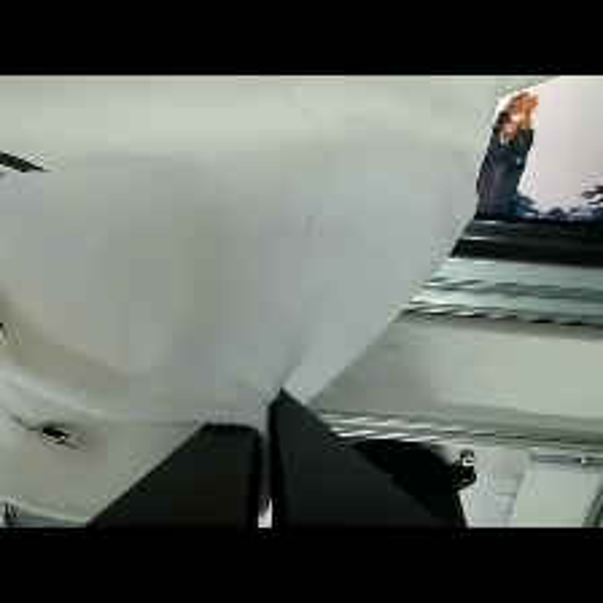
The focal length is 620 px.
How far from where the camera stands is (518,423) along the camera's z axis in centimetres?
43.5

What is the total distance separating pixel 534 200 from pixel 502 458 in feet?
0.63

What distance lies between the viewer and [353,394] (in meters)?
0.43

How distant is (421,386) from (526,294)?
0.300 ft

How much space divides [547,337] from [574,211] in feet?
0.28

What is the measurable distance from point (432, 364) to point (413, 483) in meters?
0.08

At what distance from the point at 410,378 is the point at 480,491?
115 mm

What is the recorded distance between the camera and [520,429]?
1.432 ft

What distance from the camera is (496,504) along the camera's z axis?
1.539 feet

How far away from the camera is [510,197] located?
0.35 m

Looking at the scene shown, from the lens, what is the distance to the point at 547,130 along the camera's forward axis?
0.33 m

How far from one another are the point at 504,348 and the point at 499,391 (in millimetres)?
35

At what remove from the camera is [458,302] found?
39.3 centimetres

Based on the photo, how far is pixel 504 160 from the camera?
1.130ft

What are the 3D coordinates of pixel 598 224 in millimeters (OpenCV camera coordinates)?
(197, -62, 360)

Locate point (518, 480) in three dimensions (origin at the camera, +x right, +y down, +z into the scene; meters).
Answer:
(0.189, 0.111, 0.455)

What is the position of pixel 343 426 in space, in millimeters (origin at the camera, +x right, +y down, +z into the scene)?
(58, 69, 443)

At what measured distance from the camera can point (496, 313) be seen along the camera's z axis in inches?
15.53
